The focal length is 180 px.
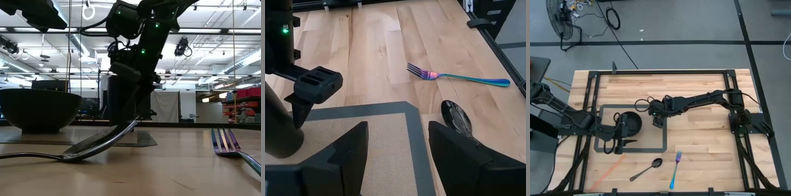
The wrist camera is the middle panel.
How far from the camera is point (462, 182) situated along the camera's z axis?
0.236 feet

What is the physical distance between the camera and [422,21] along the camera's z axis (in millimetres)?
514

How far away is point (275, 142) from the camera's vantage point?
23.8 centimetres

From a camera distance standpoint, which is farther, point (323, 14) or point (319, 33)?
point (323, 14)

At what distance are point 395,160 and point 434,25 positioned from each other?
384 millimetres

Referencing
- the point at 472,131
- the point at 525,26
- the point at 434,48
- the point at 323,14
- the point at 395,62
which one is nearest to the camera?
the point at 472,131

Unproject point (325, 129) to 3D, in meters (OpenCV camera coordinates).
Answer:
(-0.124, 0.056, 0.309)

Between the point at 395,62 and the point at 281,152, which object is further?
the point at 395,62

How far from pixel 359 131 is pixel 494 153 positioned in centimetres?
5.8

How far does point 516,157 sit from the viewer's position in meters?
0.28

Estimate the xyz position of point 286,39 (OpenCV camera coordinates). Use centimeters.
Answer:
(-11.9, -6.4, 18.7)

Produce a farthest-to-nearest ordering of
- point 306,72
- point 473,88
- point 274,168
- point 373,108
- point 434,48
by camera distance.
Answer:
point 434,48, point 473,88, point 373,108, point 306,72, point 274,168

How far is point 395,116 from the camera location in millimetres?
324

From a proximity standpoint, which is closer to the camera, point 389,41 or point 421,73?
point 421,73

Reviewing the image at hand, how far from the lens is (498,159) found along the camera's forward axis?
0.06m

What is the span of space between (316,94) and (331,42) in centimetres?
33.0

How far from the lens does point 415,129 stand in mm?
308

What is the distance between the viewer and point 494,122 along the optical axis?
317 millimetres

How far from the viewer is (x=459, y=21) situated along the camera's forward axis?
511 millimetres

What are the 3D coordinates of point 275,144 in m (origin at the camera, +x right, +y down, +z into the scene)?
(-0.171, 0.066, 0.241)

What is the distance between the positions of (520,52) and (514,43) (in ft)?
0.41

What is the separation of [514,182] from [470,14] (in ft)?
1.91

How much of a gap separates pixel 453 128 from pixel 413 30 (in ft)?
1.00
